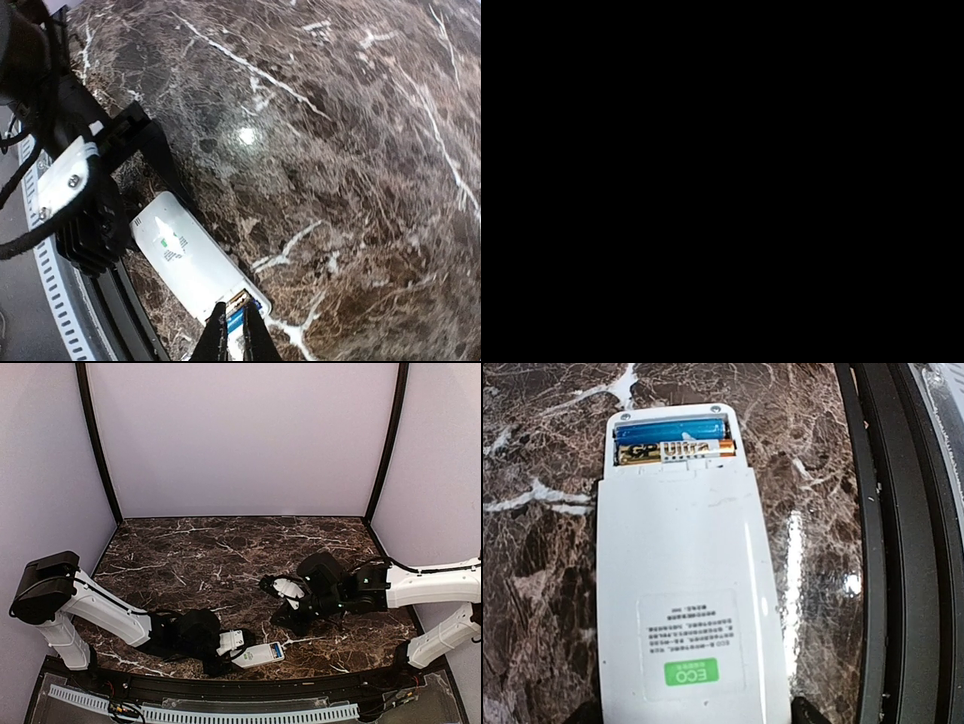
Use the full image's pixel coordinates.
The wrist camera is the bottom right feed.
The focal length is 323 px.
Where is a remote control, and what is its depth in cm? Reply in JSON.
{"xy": [685, 602], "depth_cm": 9.2}
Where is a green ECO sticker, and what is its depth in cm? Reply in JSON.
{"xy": [690, 673], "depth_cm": 8.5}
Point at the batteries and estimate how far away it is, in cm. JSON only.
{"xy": [672, 446], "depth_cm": 11.4}
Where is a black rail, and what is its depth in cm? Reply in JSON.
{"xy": [873, 555], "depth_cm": 11.3}
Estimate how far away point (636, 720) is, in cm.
8.0
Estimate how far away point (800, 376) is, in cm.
14.6
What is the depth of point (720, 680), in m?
0.084
